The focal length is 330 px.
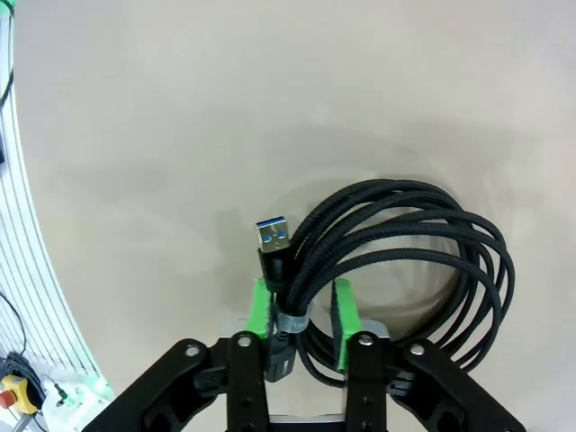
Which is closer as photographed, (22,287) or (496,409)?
(496,409)

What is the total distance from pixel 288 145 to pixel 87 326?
0.210 m

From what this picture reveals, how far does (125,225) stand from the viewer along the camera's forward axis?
0.598 feet

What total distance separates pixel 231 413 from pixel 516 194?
0.581 ft

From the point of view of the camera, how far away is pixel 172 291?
195mm

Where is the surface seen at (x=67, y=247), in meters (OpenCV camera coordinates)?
(-0.157, 0.017, 0.194)

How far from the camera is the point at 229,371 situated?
0.298 feet

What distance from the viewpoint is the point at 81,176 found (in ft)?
0.572

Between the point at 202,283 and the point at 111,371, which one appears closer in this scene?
the point at 202,283

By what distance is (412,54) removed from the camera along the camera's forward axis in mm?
137

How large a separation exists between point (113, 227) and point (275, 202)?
0.342 ft

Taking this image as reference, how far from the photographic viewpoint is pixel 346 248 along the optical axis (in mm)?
133

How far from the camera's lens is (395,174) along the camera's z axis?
15.8 cm

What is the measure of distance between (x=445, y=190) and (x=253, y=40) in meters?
0.124

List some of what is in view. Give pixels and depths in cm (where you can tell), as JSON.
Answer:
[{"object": "blue-tongued USB plug", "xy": [273, 236], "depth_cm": 13.4}, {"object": "braided black cable coil", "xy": [405, 255]}]

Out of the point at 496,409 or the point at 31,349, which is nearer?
the point at 496,409

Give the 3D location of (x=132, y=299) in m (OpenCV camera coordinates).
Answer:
(-0.107, 0.052, 0.201)

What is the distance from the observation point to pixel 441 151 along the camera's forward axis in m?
0.151
